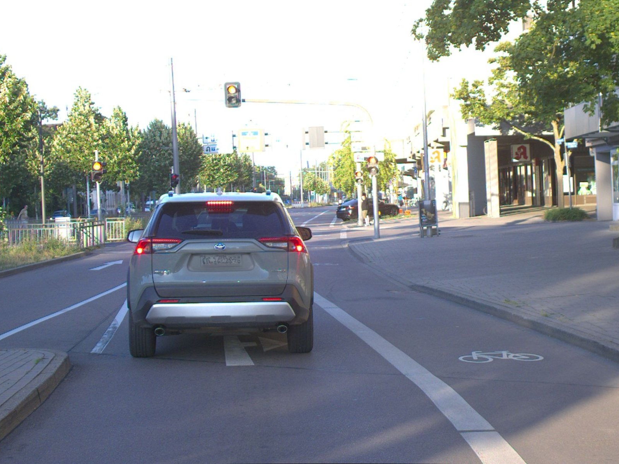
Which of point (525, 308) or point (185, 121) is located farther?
point (185, 121)

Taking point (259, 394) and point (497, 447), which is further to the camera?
point (259, 394)

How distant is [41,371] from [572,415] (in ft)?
15.2

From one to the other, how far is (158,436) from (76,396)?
2.16 meters

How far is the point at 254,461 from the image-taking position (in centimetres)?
805

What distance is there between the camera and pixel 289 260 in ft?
40.7

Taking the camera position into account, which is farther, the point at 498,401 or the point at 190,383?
the point at 190,383

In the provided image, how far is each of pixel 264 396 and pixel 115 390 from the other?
1.32 meters

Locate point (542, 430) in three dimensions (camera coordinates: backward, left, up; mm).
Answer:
(-8914, -1570, -1333)

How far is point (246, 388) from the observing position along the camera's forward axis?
1116 centimetres

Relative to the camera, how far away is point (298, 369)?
488 inches

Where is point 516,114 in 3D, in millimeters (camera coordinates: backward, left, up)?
(-64083, -10012, 5642)

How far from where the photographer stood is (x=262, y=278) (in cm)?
1238

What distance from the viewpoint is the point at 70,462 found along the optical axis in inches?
318

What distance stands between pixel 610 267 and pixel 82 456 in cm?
1716

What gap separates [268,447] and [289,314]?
3.89m

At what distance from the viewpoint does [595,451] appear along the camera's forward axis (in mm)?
8305

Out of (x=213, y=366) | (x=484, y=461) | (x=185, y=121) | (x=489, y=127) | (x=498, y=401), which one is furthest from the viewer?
(x=185, y=121)

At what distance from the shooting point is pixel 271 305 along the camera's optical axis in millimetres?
12343

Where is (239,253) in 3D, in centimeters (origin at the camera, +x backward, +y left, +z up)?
(-1240, 65, -19)

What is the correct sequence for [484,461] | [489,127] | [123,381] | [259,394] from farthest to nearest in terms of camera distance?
1. [489,127]
2. [123,381]
3. [259,394]
4. [484,461]

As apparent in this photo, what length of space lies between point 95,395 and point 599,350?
5.13 meters

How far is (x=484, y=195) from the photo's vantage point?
246 ft
